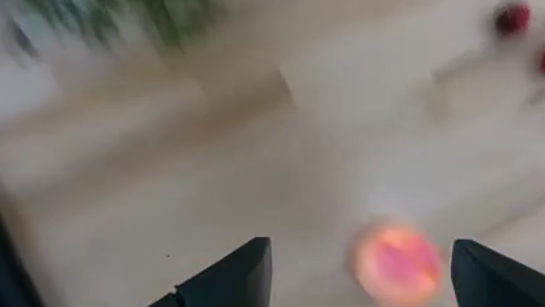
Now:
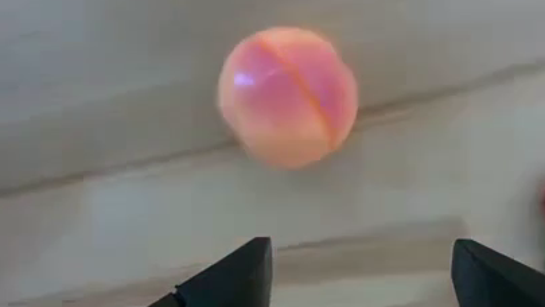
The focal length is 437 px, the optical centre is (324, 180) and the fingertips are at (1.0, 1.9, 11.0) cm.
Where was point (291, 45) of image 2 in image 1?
[403, 240]
